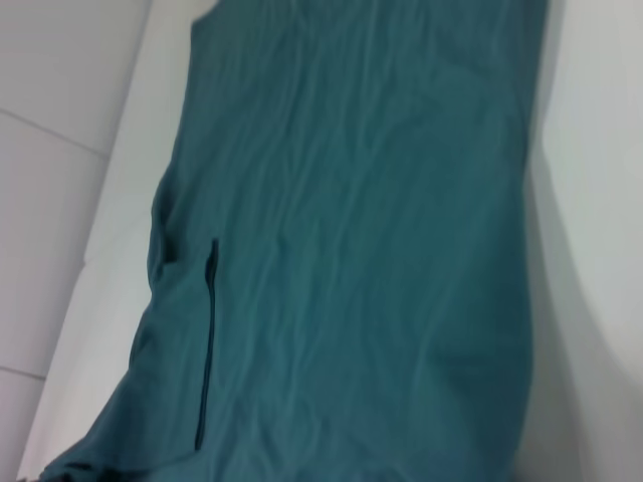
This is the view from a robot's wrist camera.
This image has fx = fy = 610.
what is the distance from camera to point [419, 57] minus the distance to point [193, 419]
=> Approximately -6.6 centimetres.
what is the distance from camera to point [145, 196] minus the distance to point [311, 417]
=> Approximately 45.9 centimetres.
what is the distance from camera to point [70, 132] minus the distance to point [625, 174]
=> Approximately 80.8 centimetres.
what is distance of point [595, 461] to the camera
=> Approximately 21.2 centimetres.
